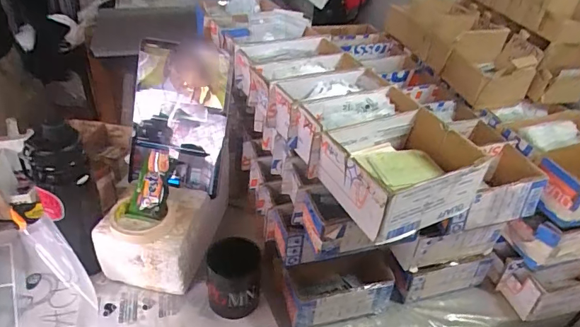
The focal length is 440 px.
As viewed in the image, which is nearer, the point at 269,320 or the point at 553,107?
the point at 269,320

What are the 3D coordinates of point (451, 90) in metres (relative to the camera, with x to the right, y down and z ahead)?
(0.312, -0.141, 0.848)

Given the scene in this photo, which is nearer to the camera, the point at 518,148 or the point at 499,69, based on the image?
the point at 518,148

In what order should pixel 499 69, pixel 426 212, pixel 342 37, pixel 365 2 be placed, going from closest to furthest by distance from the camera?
pixel 426 212 < pixel 499 69 < pixel 342 37 < pixel 365 2

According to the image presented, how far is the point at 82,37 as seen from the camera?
86.91 inches

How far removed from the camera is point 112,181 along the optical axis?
0.835 m

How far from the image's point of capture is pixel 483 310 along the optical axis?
0.717m

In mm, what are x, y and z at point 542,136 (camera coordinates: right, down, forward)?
(412, -44, 717)

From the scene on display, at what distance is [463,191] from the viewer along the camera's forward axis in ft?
1.701

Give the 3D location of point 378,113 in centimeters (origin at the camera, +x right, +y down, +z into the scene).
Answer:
(12.4, -7.0, 61.5)

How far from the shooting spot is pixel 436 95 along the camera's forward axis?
851 mm

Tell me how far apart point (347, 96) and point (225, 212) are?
0.386 m

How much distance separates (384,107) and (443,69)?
27.2cm

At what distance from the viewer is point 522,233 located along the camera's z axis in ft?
2.274

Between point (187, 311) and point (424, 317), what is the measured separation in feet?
1.212

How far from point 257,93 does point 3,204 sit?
50.4 cm

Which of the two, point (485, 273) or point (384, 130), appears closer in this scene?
point (384, 130)

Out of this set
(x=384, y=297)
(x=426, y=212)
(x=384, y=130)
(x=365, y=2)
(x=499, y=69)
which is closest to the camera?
(x=426, y=212)

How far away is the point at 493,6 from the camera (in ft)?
2.921

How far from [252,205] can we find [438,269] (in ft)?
1.192

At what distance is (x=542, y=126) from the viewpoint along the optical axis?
74.1cm

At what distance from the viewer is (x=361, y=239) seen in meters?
0.573

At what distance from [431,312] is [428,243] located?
138 mm
